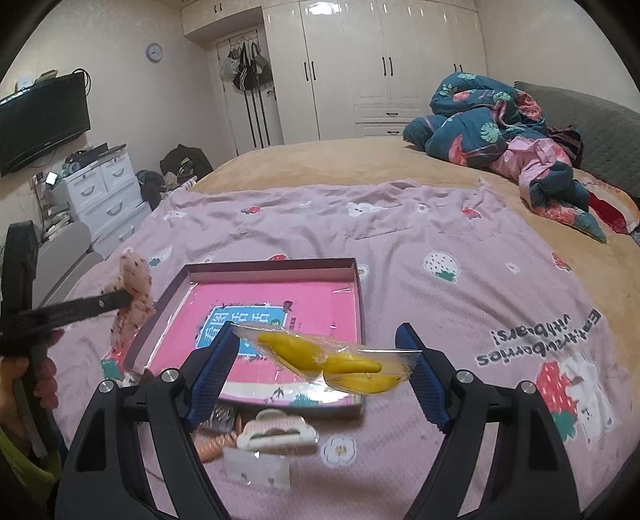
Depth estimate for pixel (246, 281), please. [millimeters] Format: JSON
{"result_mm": 404}
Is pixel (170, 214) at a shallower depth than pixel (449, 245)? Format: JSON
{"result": false}
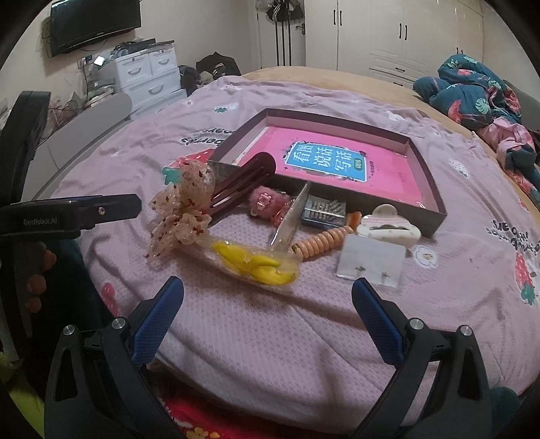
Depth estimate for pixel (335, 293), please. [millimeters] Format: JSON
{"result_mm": 163}
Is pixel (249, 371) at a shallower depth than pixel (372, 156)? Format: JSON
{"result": true}
